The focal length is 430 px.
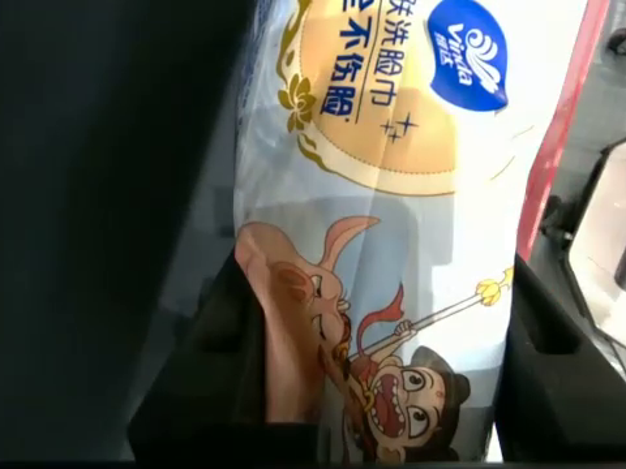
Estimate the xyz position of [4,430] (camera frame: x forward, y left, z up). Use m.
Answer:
(0.260, 0.181, -0.115)

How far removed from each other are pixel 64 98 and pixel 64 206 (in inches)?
2.46

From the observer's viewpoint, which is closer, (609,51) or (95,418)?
(95,418)

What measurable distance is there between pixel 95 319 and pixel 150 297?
34mm

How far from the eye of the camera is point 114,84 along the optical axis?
0.254m

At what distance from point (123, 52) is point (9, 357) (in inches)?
7.51

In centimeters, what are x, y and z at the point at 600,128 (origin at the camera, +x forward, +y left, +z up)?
(95.5, -66.0, 24.4)

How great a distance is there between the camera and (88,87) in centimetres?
25.5

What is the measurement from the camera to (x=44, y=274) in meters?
0.258

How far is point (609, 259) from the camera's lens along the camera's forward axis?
2.499 feet

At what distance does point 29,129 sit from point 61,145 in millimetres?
21

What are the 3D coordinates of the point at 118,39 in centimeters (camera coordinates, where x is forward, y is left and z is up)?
(25.4, 11.2, 11.2)

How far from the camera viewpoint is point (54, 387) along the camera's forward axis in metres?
0.253

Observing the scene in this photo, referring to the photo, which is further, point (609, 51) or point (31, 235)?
point (609, 51)

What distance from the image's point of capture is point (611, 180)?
30.22 inches

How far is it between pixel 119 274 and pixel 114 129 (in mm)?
83

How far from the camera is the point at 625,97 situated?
947 millimetres

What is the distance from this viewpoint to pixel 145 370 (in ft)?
0.795

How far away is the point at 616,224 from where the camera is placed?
761 millimetres

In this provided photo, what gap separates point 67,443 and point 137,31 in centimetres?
23.9

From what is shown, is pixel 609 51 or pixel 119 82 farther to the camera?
pixel 609 51
